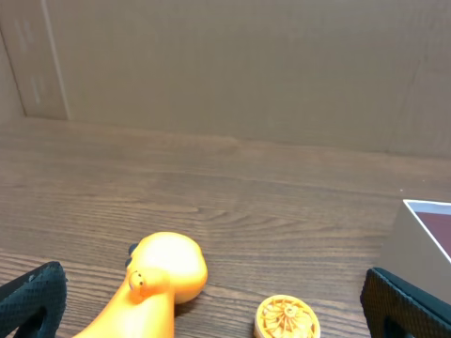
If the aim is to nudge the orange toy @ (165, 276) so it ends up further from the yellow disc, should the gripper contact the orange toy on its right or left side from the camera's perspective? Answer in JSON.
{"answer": "right"}
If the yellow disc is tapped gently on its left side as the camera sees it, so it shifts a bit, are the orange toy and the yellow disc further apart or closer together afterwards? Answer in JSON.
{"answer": "further apart"}
